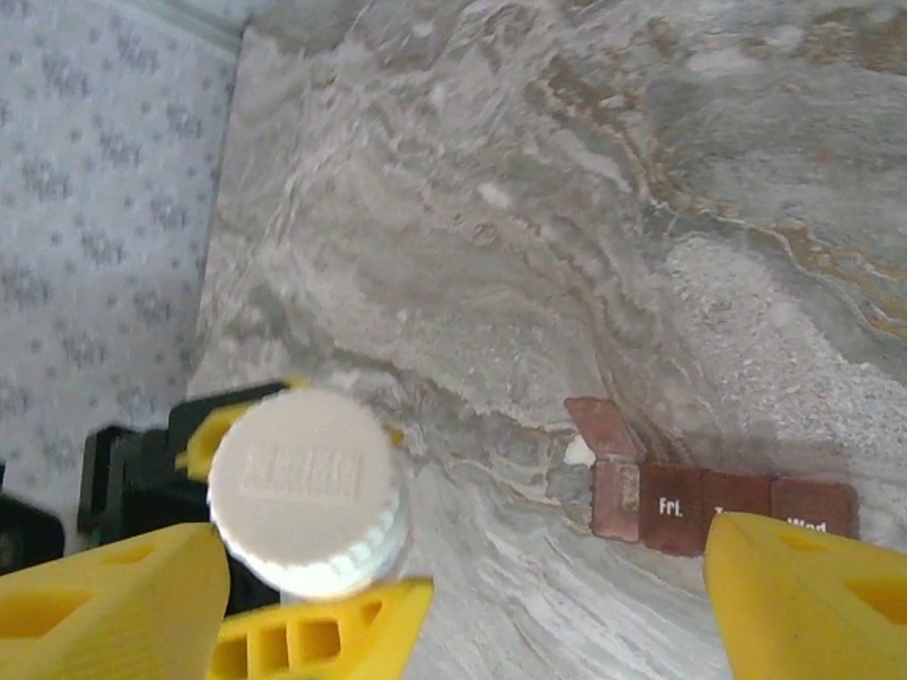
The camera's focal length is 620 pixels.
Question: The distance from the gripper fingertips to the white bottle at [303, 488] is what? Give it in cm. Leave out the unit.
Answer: 5.1

